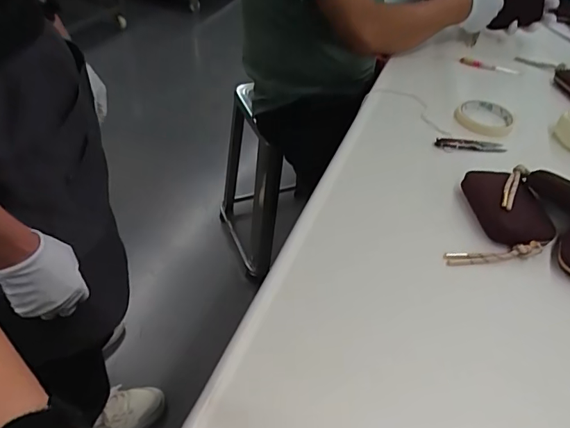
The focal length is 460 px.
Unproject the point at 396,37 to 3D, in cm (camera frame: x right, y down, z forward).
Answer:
(21.6, -34.0, 88.1)

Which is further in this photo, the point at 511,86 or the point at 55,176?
the point at 511,86

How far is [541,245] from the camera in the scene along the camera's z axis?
1.676 feet

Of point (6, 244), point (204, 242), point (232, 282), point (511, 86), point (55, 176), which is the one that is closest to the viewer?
point (6, 244)

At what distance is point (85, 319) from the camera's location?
2.617 feet

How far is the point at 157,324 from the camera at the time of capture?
1562mm

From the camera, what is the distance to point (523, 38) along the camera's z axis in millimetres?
960

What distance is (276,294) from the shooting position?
45.3 cm

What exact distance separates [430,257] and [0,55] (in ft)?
1.685

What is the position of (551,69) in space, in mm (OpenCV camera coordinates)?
(521, -281, 880)

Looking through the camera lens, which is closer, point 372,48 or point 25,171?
point 25,171

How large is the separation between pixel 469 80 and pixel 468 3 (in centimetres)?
17.3

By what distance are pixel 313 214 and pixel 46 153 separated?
310 mm

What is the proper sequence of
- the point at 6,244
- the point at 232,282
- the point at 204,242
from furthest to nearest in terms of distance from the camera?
1. the point at 204,242
2. the point at 232,282
3. the point at 6,244

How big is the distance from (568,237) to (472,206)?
108 mm

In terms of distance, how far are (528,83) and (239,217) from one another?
1.147 meters

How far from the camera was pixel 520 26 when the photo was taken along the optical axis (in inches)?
37.81

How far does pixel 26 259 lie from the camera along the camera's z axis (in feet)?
1.712

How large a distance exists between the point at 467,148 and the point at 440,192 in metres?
0.139

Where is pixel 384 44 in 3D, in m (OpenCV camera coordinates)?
(0.194, -0.326, 0.884)

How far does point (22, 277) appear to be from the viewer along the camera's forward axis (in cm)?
52.2

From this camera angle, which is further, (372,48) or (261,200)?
(261,200)

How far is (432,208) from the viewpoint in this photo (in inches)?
21.78
